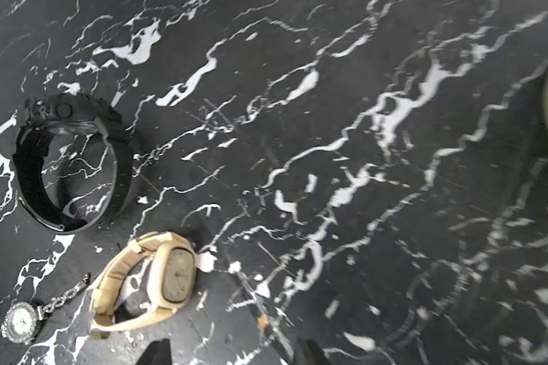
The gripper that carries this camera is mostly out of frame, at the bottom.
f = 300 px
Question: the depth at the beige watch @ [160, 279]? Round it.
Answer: I'd estimate 0.16 m.

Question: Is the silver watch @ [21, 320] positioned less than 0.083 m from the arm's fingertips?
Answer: Nope.

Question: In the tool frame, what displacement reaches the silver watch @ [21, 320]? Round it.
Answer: You'd move 0.14 m to the left, 0.07 m down and 0.07 m forward.

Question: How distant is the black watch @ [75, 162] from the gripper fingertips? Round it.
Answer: It's 0.19 m.

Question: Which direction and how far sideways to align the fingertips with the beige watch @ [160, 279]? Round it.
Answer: 0.04 m to the left, approximately.

